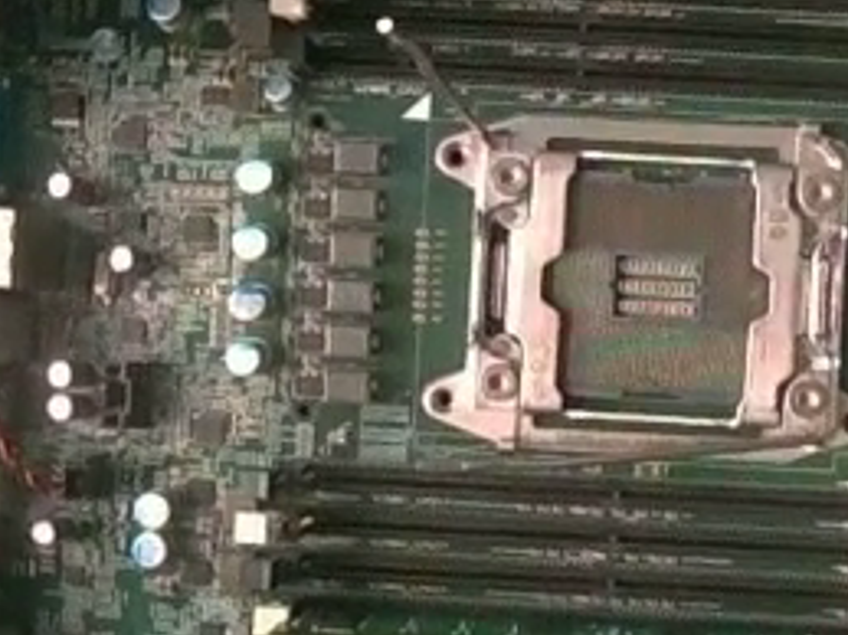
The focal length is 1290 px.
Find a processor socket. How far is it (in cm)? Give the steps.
Pixel: (659, 260)
Endpoints: (473, 280), (843, 293)
Size in pixels = √((843 − 473)² + (293 − 280)²) = 370 px
True size ≈ 8.3 cm
Depth = focal length × true size / size in pixels = 1290 × 8.3 / 370 = 28.9 cm
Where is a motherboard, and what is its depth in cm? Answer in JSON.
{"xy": [587, 332], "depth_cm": 29.4}
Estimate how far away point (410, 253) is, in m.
0.297
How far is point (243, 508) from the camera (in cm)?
29.8
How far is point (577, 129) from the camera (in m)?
0.294
